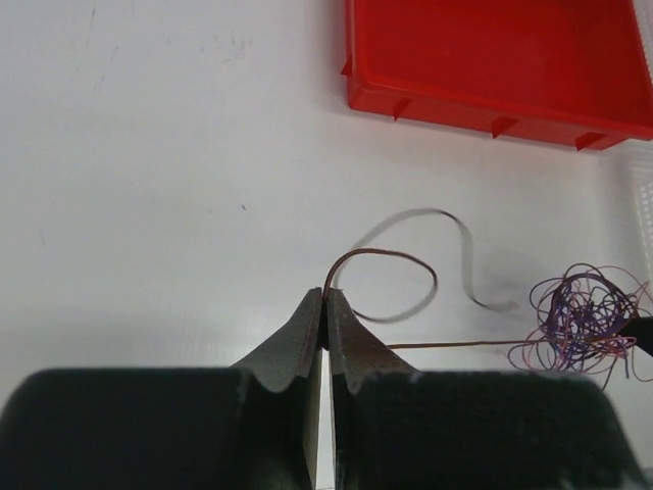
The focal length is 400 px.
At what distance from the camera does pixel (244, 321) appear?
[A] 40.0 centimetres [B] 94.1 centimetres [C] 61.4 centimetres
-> [A] 40.0 centimetres
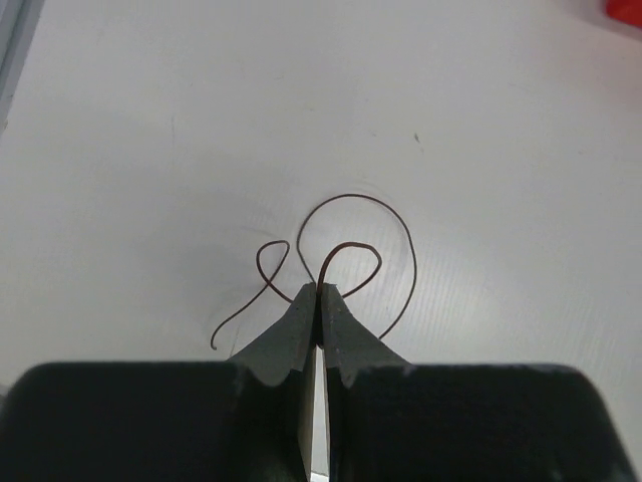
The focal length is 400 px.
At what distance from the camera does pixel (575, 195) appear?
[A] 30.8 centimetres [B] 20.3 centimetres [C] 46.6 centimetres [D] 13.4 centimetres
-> [A] 30.8 centimetres
